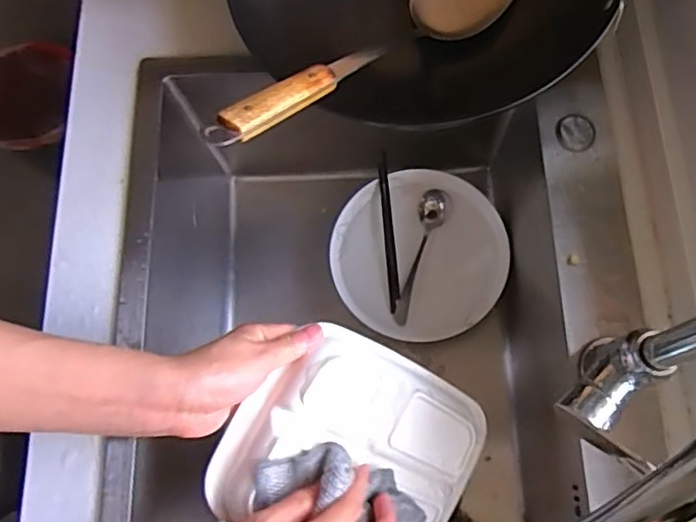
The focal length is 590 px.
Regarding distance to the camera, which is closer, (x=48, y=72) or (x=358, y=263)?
(x=358, y=263)

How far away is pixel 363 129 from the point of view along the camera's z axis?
0.706m

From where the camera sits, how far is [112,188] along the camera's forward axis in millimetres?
564

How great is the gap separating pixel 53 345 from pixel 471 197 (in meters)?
0.457

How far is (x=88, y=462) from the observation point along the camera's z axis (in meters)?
0.494

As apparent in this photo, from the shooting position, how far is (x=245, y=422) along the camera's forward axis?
48.1 centimetres

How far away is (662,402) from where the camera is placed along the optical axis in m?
0.467

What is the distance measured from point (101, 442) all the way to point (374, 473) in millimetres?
217

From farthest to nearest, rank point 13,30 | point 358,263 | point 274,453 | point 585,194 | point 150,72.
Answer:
point 13,30
point 358,263
point 150,72
point 585,194
point 274,453

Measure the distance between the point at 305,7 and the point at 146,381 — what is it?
368mm

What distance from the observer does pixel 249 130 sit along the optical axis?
41.7cm

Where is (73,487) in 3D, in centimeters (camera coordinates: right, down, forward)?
(-20.9, 17.5, 48.9)

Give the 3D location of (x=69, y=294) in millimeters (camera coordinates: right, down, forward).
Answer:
(-230, 28, 532)

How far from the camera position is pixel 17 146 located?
1186 mm

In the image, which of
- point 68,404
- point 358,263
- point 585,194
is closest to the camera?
point 68,404

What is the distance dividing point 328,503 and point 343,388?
0.276 ft

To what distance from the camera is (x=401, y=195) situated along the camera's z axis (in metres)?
0.706

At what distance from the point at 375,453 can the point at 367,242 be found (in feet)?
0.890

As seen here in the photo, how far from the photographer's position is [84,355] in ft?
1.344

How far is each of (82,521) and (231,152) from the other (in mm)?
424

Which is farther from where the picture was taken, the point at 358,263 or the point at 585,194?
the point at 358,263

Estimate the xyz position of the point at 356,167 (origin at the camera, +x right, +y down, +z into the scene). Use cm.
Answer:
(1.2, -11.6, 74.0)

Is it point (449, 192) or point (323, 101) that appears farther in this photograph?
point (449, 192)
